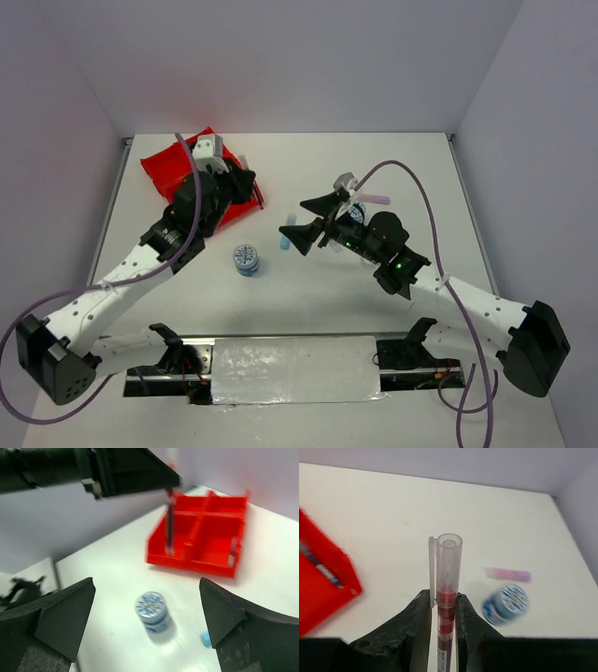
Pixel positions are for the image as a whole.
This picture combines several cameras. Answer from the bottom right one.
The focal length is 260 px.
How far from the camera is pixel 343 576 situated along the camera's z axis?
40.9cm

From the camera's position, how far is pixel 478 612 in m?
0.51

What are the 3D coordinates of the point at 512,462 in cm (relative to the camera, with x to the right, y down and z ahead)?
(16.9, -25.9, 68.1)

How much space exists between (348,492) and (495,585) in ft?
1.21

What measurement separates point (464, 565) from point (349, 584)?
0.25 metres

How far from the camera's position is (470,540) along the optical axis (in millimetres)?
604

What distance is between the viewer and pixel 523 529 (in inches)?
27.66

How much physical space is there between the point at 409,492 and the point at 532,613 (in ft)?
1.30

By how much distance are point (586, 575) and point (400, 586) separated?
21.05 inches

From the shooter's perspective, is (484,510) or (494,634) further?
(484,510)

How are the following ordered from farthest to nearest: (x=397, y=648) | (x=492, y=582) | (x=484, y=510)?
(x=484, y=510) > (x=492, y=582) > (x=397, y=648)

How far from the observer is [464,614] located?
4.07 inches

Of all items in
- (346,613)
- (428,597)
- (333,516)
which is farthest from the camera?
(333,516)

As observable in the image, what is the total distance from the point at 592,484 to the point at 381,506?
0.62 m

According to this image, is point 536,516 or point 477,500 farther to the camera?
point 536,516

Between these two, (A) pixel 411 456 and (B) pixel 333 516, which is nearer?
(B) pixel 333 516

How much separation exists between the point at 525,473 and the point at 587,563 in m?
0.34

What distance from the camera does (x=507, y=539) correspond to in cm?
65.7

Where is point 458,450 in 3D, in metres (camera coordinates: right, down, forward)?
(0.023, -0.255, 0.605)

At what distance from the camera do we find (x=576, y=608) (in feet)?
2.06

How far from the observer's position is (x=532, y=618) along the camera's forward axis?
1.836ft

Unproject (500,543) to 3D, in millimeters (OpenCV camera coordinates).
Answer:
(128, -41, 637)

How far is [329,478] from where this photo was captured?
1.760ft
